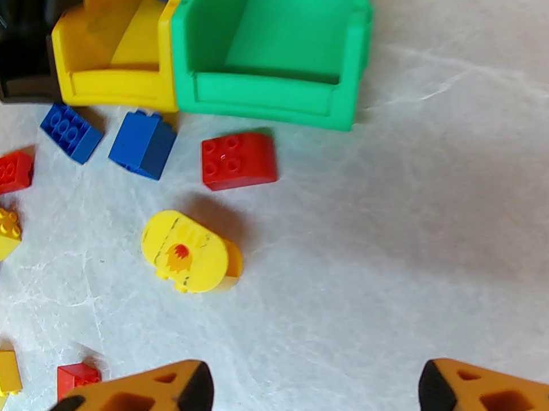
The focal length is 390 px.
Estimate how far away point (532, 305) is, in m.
0.213
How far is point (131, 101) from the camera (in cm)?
25.7
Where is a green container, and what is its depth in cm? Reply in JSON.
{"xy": [271, 21], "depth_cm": 29.8}
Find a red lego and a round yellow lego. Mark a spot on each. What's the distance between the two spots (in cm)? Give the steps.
Red lego: pixel (236, 160), depth ~ 24.5 cm
Round yellow lego: pixel (187, 253), depth ~ 21.9 cm
Difference in the image plane ~ 6.2 cm
Depth difference = 24.5 - 21.9 = 2.6 cm
Straight-line distance = sqrt(difference in the image plane**2 + depth difference**2) = sqrt(6.2**2 + 2.6**2) = 6.7 cm
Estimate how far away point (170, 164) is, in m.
0.273
